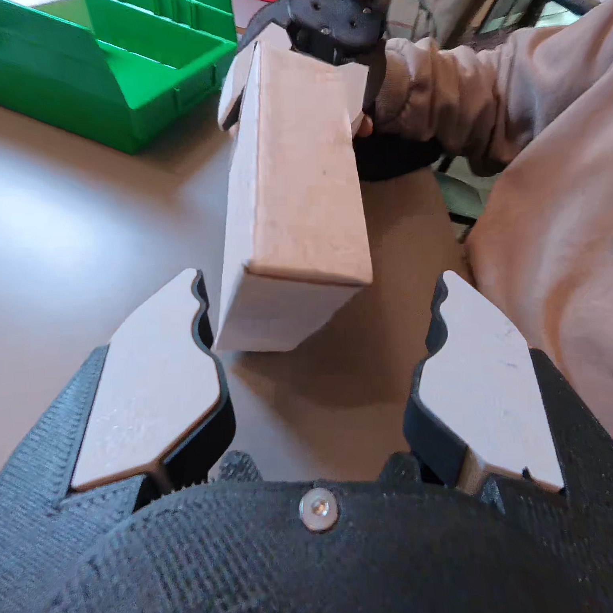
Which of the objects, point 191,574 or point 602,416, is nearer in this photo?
point 191,574

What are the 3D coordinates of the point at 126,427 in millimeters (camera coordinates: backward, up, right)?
(-69, -24, -36)

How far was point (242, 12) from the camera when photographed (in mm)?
563

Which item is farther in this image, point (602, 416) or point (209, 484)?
point (602, 416)

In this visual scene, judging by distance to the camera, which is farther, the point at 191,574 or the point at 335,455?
the point at 335,455

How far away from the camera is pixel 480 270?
28.5cm

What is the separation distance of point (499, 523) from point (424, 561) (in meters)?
0.013

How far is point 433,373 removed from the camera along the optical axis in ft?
0.256

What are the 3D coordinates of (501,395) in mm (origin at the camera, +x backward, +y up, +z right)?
(-72, -20, 45)

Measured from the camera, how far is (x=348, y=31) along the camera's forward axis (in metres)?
0.228

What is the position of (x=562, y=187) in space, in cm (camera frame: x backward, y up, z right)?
(-26.2, 10.4, 22.2)

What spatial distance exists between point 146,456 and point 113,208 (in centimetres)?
26.5

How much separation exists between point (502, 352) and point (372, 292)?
0.616ft

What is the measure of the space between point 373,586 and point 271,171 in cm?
13.8

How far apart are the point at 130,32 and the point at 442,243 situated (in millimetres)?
459

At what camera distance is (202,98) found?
0.349m

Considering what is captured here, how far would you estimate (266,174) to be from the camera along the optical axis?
0.138 metres

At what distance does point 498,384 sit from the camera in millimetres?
75

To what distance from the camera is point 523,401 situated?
7.1cm

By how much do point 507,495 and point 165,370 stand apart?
0.075 m

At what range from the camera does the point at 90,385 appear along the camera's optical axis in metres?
0.078
